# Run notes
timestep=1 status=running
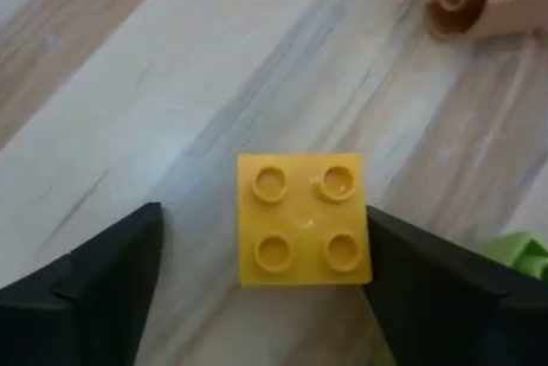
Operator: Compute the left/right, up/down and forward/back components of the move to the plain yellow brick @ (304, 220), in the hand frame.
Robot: 0.4 inches right / 0.3 inches up / 0.5 inches back.
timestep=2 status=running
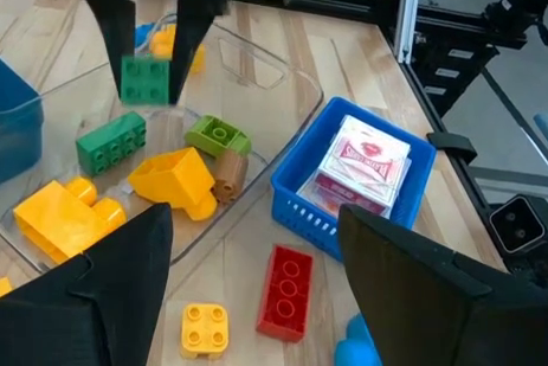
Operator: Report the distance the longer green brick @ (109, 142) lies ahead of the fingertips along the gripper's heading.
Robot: 8.9 inches.
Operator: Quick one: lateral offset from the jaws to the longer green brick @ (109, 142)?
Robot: 4.5 inches left.
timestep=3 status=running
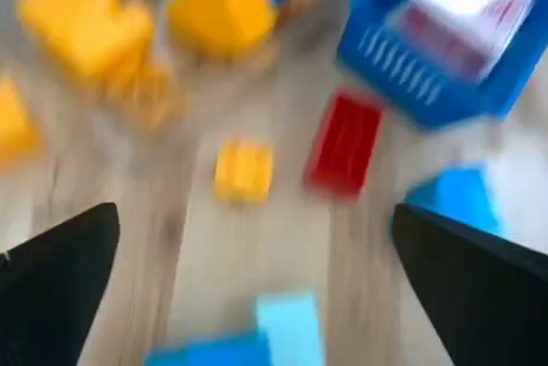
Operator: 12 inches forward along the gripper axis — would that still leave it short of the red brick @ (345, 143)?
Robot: No.
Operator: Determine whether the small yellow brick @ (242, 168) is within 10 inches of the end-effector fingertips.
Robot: Yes.
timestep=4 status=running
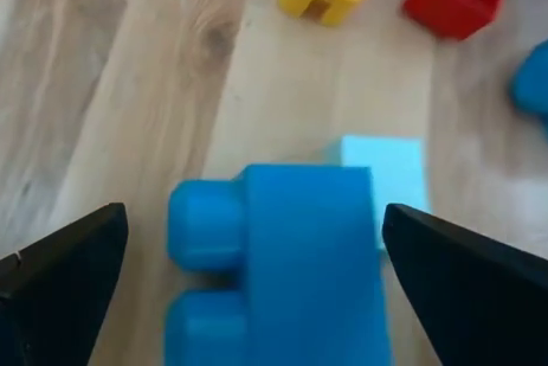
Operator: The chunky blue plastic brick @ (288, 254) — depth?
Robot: 4.1 inches.
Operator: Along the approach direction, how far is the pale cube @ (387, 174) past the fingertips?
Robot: 1.0 inches.
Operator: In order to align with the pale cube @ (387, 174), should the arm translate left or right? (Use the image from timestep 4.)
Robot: Right.
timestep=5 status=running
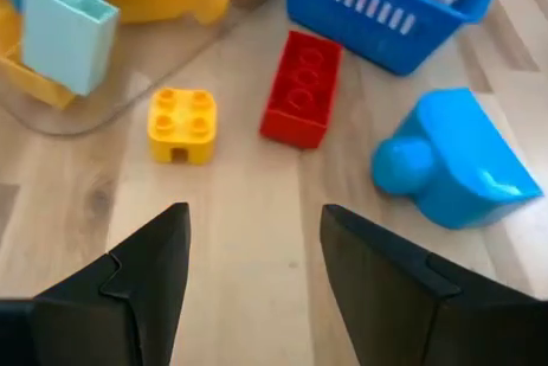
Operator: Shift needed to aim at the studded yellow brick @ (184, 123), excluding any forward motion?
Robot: 1.2 inches left / 0.3 inches up.
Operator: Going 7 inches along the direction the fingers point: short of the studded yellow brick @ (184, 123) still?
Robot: No.
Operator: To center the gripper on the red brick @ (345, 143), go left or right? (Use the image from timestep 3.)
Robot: Right.
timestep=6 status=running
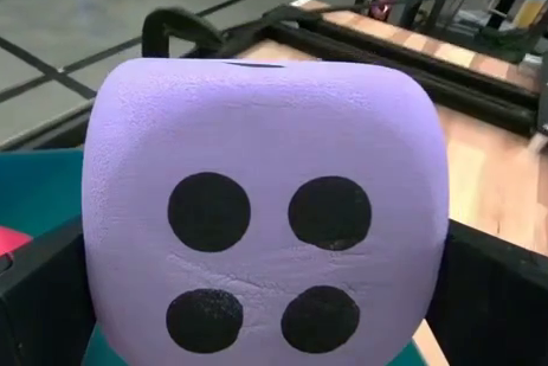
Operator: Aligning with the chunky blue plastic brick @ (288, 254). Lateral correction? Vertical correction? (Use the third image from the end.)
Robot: 0.3 inches right / 0.2 inches down.
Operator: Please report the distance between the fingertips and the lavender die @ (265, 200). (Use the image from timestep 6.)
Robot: 1.4 inches.
